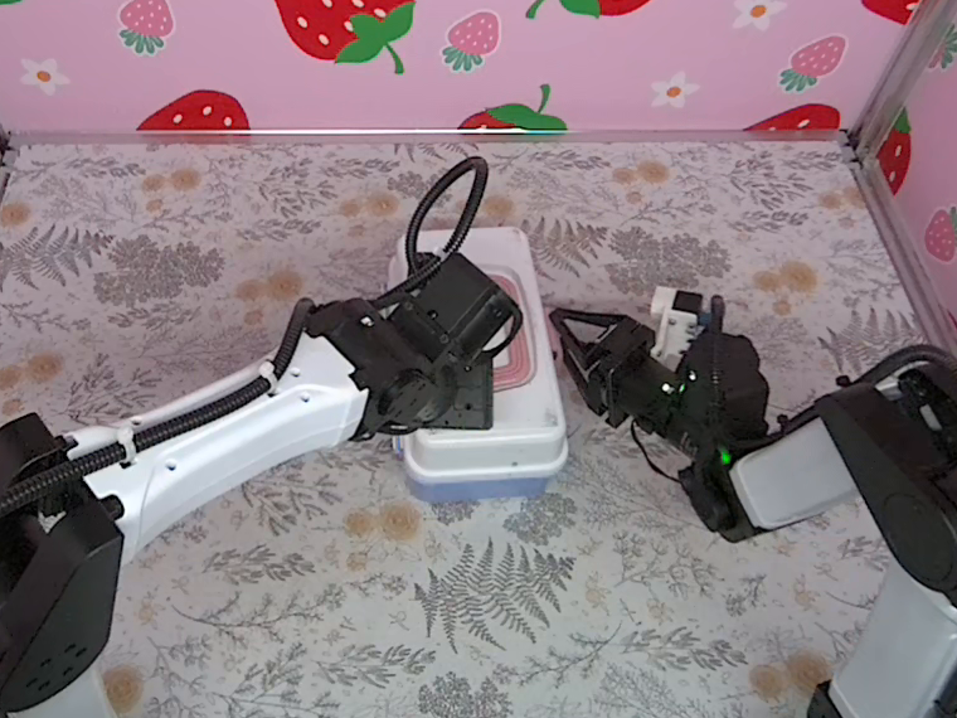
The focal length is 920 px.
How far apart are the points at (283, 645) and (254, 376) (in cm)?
41.1
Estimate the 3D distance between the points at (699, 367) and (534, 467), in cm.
18.7
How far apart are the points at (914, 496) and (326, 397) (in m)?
0.338
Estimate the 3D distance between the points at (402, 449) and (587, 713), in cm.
27.6
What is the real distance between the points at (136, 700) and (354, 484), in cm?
27.4
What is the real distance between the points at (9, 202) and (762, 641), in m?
0.982
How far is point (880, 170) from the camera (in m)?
1.269
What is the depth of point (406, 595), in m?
0.864
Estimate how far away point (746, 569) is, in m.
0.876
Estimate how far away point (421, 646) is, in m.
0.834
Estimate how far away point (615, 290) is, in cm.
108.5
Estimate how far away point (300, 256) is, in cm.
112.0
